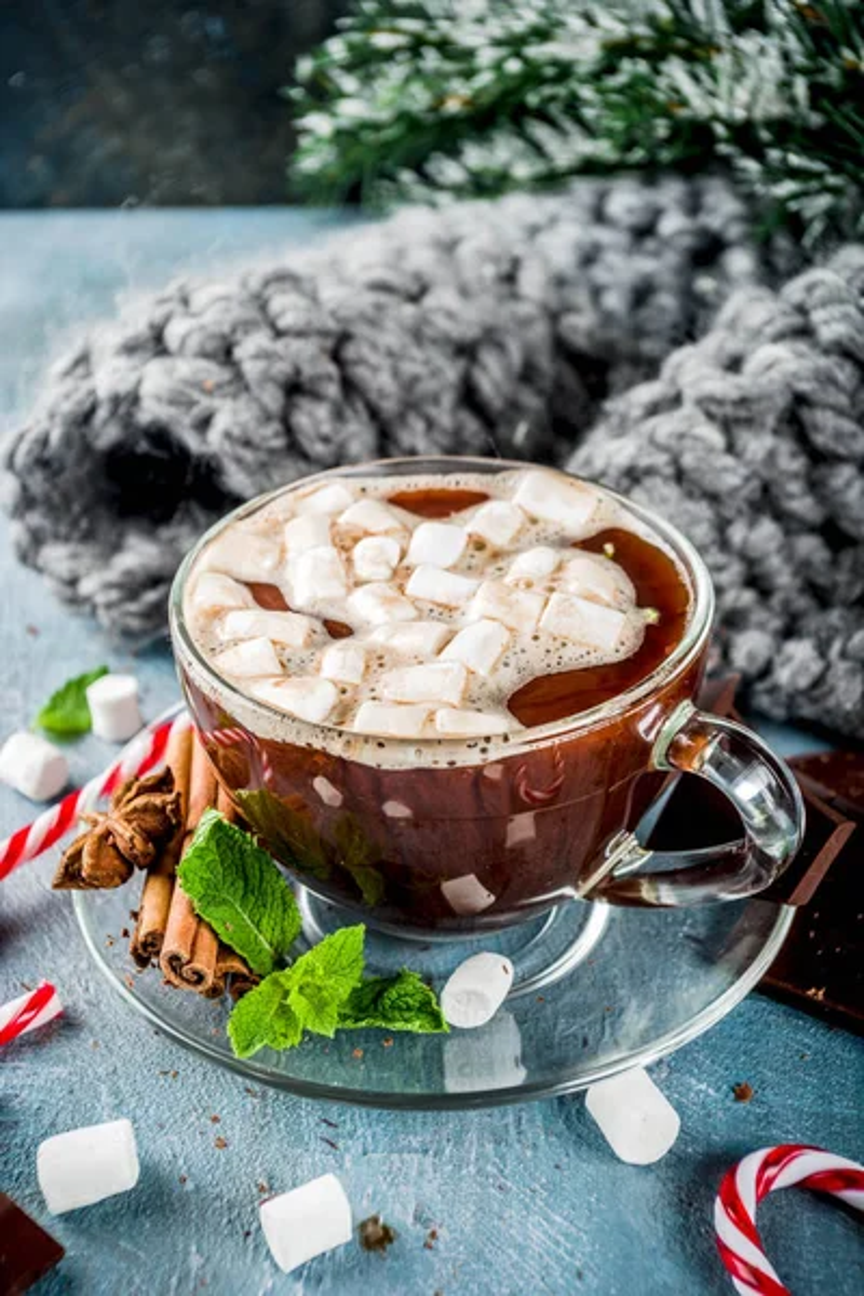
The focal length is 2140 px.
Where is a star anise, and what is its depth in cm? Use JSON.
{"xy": [122, 834], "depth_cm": 42.2}
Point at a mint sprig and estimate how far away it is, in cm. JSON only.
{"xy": [331, 999], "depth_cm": 39.3}
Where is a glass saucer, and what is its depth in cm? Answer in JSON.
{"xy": [534, 1033], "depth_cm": 40.2}
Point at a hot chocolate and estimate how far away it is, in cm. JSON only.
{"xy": [441, 681], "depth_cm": 39.0}
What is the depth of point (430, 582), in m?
0.418
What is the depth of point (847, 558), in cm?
49.8
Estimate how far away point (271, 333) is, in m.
0.527
